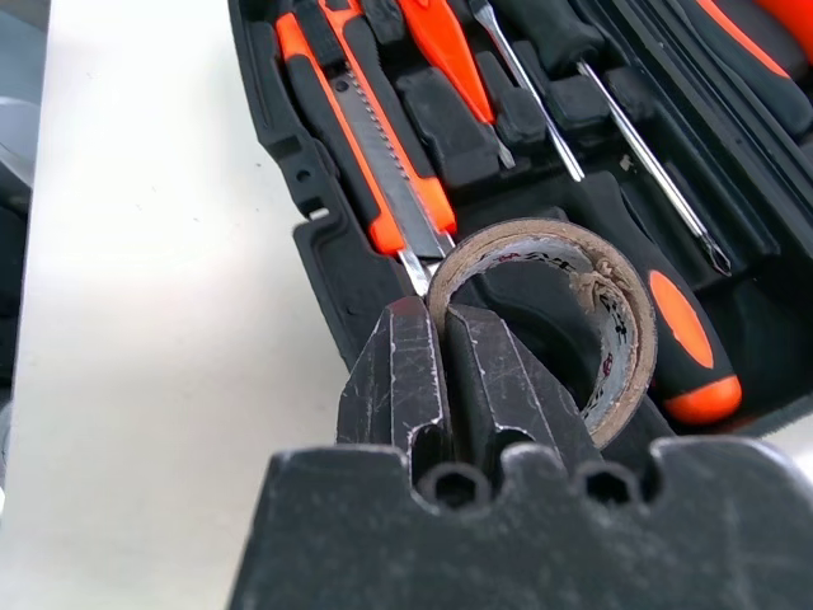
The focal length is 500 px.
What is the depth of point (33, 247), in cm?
19.7
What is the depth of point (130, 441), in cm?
16.9
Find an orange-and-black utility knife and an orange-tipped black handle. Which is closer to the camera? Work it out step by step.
Orange-and-black utility knife: pixel (370, 153), depth ≈ 17.7 cm
Orange-tipped black handle: pixel (661, 292), depth ≈ 14.7 cm
Comparison: 14.7 < 17.7
Answer: orange-tipped black handle
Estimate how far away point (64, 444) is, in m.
0.17
